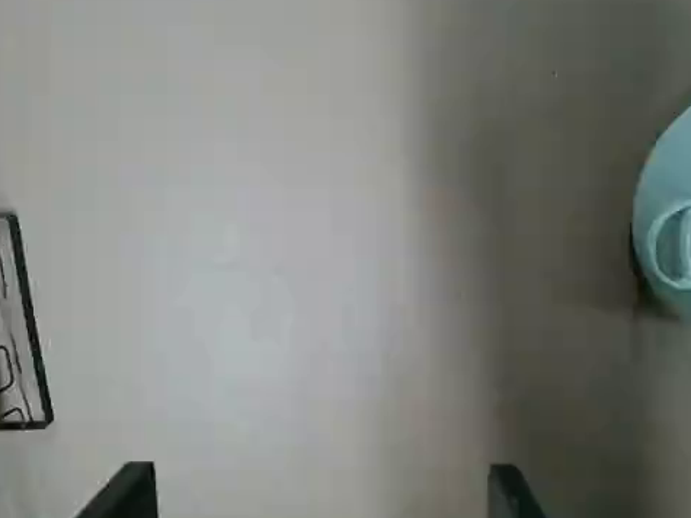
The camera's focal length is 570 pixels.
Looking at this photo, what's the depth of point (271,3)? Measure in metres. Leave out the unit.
0.532

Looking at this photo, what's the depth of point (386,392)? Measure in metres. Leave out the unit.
0.593

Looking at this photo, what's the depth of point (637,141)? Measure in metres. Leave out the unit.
0.543

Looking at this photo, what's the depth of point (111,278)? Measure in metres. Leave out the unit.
0.579

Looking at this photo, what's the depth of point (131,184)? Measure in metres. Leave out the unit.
0.563

